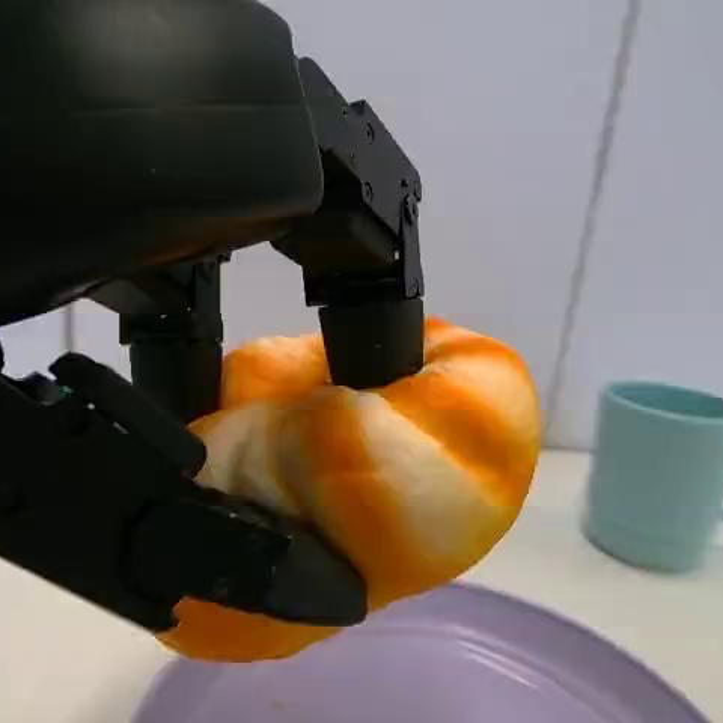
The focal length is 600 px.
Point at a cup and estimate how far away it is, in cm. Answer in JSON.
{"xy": [671, 443], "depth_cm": 31.3}
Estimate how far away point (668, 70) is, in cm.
38.9
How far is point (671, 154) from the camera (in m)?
0.410
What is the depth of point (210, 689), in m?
0.215
